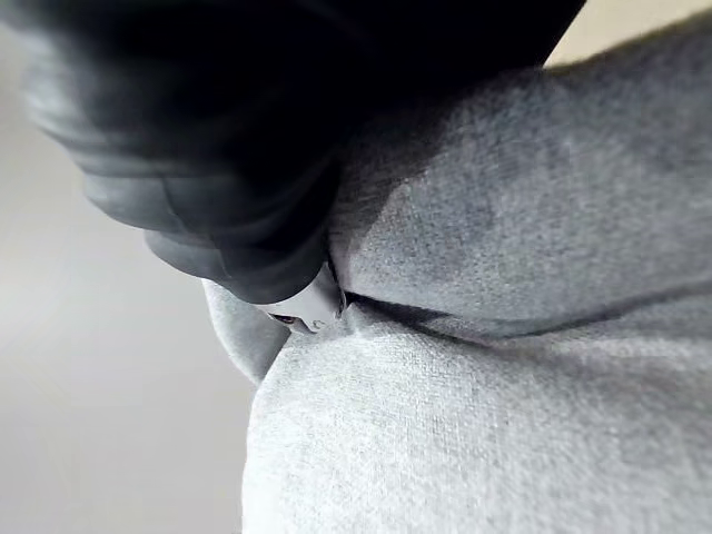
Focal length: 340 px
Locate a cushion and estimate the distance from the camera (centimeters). column 477, row 389, 8 centimetres
